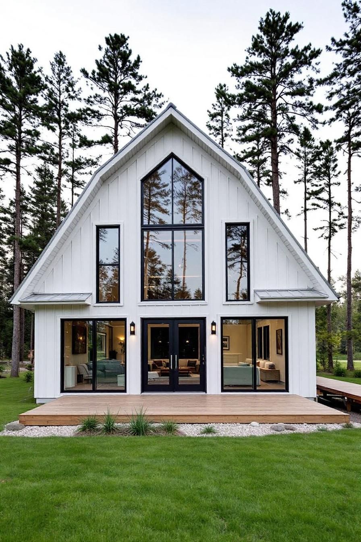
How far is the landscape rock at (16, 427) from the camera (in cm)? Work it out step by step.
Opposite edges: (5, 428), (25, 426)
Physical size ~ 37.8 cm
Apparent size = sqrt((25 - 5)**2 + (428 - 426)**2) = 20 px
Focal length ~ 380 px
Distance from the camera = focal length * physical size / apparent size = 380 * 37.8 / 20 = 718.2 cm
